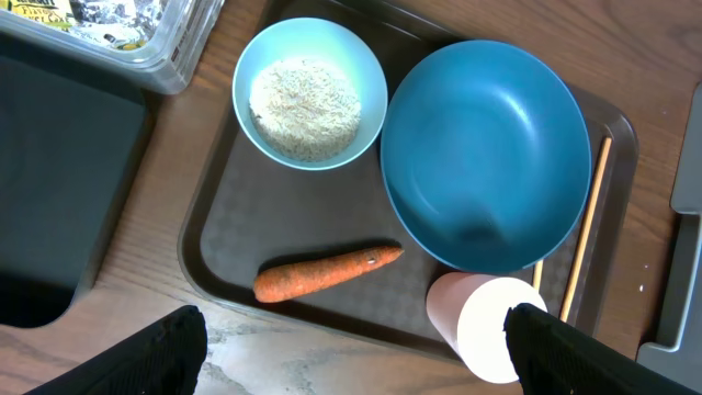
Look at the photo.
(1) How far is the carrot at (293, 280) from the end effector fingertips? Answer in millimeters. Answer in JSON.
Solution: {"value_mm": 198}
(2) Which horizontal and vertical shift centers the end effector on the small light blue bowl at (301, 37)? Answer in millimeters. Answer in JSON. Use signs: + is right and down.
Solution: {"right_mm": -43, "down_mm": -62}
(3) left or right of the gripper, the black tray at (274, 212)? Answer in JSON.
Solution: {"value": "left"}
